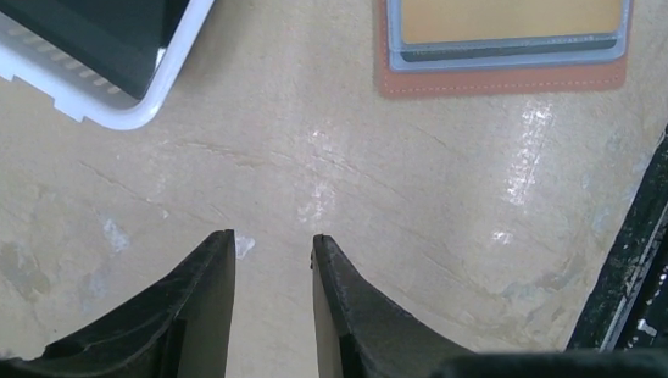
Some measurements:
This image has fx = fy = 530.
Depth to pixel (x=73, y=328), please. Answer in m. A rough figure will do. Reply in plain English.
0.31 meters.
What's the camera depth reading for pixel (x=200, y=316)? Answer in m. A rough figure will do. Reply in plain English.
About 0.09 meters.
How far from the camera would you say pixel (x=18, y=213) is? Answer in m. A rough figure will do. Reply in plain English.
I'd say 0.28 meters.
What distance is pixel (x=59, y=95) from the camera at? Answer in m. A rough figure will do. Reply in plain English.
0.21 meters or so.
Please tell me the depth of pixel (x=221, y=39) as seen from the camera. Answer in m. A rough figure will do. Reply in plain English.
Roughly 0.24 meters from the viewpoint.
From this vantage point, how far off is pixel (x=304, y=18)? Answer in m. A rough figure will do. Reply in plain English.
Its depth is about 0.23 meters.
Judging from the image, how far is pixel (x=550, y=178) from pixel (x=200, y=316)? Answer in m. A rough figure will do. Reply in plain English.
Straight line: 0.20 meters.
